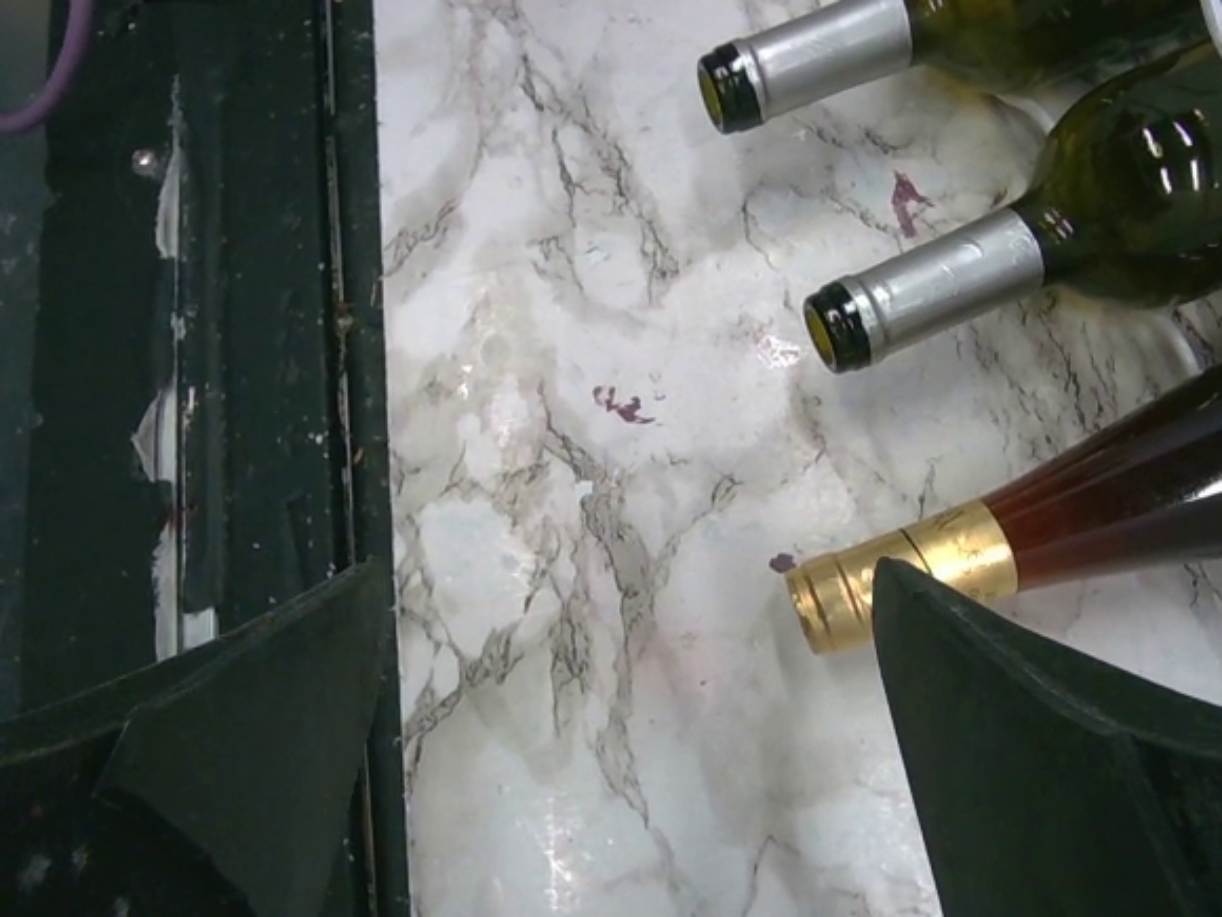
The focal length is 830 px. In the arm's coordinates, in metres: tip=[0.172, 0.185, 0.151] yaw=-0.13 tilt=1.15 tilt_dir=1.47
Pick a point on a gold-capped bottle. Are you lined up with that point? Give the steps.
Gold-capped bottle: at (1212, 473)
Where the gripper would land if lowered straight down: (679, 641)
Error right in the image: about 0.151 m
Error up in the image: about 0.037 m
Image right, in the arm's axes = (cos(yaw), sin(yaw)) = (cos(-0.13), sin(-0.13)) = (0.992, -0.130)
Image up, in the arm's axes = (-sin(yaw), cos(yaw)) = (0.130, 0.992)
Move = error right * image right + error up * image up = 0.151 * (0.992, -0.130) + 0.037 * (0.130, 0.992) = (0.155, 0.017) m
New position = tip + move = (0.172, 0.185) + (0.155, 0.017) = (0.327, 0.202) m
Length of the move = sqrt(0.155^2 + 0.017^2) = 0.156 m
Lined up (within 0.02 m)? 0.156 >= 0.02, so no
